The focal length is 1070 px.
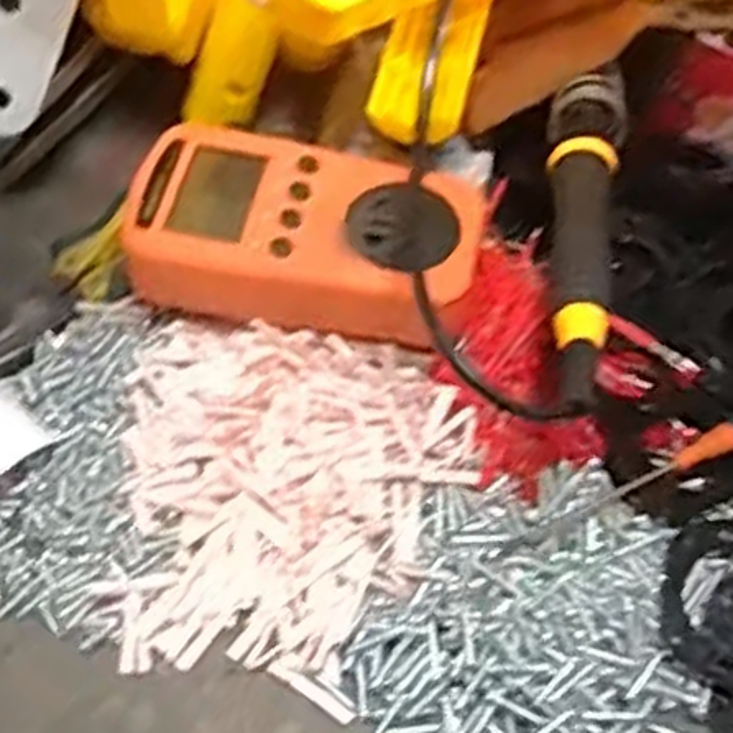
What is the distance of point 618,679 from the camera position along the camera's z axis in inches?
14.23

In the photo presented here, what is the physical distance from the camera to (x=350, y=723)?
35.6cm

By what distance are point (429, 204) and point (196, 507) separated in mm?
140

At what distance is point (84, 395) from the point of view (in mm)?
404

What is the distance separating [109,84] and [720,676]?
1.178ft

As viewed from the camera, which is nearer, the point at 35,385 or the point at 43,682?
the point at 43,682

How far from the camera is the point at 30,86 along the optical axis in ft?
1.406

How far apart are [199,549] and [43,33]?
211 mm

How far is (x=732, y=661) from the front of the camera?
0.363 metres

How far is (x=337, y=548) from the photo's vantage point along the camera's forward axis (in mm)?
376

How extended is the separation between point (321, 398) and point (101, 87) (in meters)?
0.195

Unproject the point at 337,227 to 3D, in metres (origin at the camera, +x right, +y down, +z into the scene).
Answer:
(-0.010, -0.050, 0.388)

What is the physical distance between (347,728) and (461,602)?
0.057m

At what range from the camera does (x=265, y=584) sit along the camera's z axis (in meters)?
0.374

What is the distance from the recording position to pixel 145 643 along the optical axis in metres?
0.367

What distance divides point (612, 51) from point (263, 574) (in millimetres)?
244

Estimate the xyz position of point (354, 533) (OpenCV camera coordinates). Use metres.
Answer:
(-0.004, 0.060, 0.378)

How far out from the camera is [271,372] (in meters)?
0.399

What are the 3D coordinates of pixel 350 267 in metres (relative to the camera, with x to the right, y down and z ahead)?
(-0.006, -0.035, 0.382)

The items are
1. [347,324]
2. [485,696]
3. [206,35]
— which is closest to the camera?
[485,696]

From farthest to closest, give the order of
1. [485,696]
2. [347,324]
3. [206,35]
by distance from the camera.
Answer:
[206,35]
[347,324]
[485,696]

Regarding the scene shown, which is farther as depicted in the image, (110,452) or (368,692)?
(110,452)

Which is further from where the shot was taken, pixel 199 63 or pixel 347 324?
pixel 199 63
